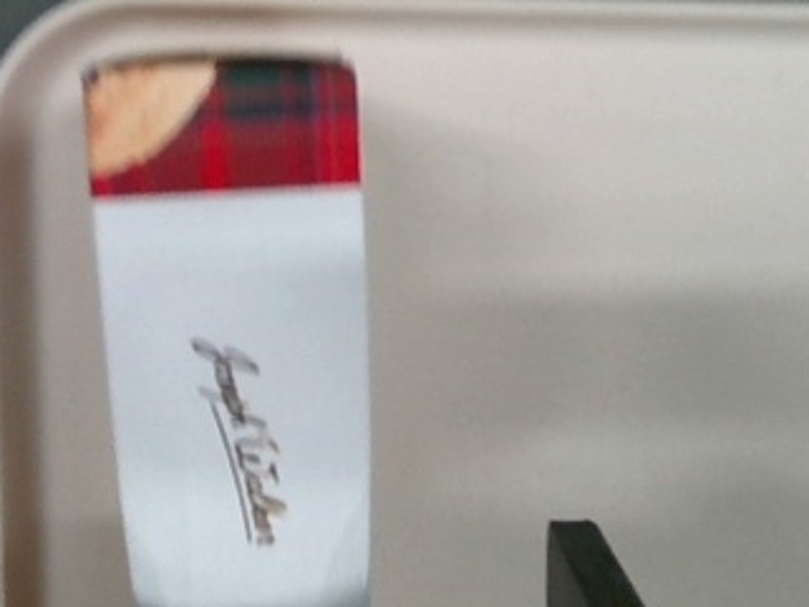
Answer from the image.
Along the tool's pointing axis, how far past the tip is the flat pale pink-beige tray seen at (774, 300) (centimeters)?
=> 6.5 cm
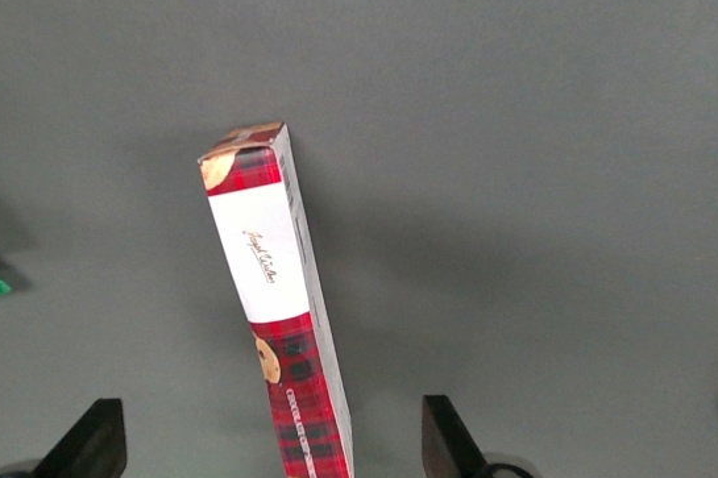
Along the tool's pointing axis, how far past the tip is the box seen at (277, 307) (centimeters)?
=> 11.3 cm
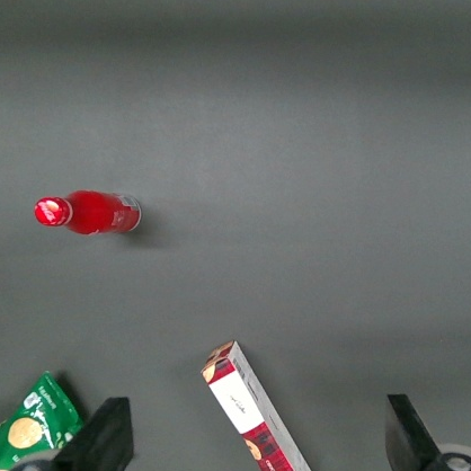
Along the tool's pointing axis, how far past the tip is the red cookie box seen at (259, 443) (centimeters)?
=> 34.2 cm
